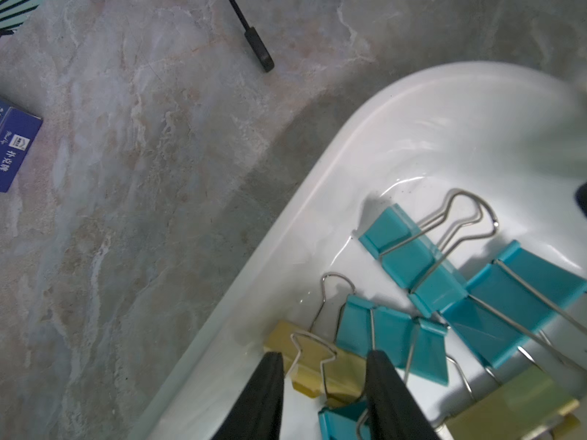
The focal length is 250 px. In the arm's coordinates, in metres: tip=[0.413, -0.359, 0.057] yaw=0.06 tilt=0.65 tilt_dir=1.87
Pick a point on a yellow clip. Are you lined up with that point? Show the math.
Yellow clip: pixel (346, 369)
Where the gripper would land if it went straight down: (334, 341)
Offset right in the image ≈ 0.006 m
Offset up in the image ≈ -0.011 m
Image right, in the arm's axes = (cos(yaw), sin(yaw)) = (cos(0.06), sin(0.06)) = (0.998, 0.060)
Image up, in the arm's axes = (-sin(yaw), cos(yaw)) = (-0.060, 0.998)
Move = offset right * image right + offset up * image up = 0.006 * (0.998, 0.060) + (-0.011) * (-0.060, 0.998) = (0.007, -0.011) m
Goal = tip + move = (0.413, -0.359) + (0.007, -0.011) = (0.420, -0.370) m
Distance to move = sqrt(0.007^2 + (-0.011)^2) = 0.013 m
Lined up (within 0.02 m)? 0.013 < 0.02, so yes
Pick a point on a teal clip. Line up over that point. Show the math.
Teal clip: pixel (400, 332)
Where the gripper would land if it went straight down: (334, 341)
Offset right in the image ≈ 0.033 m
Offset up in the image ≈ 0.004 m
Image right, in the arm's axes = (cos(yaw), sin(yaw)) = (cos(0.06), sin(0.06)) = (0.998, 0.060)
Image up, in the arm's axes = (-sin(yaw), cos(yaw)) = (-0.060, 0.998)
Move = offset right * image right + offset up * image up = 0.033 * (0.998, 0.060) + 0.004 * (-0.060, 0.998) = (0.033, 0.006) m
Goal = tip + move = (0.413, -0.359) + (0.033, 0.006) = (0.446, -0.353) m
Distance to move = sqrt(0.033^2 + 0.006^2) = 0.034 m
Lined up to begin with (within 0.02 m)? 0.034 >= 0.02, so no
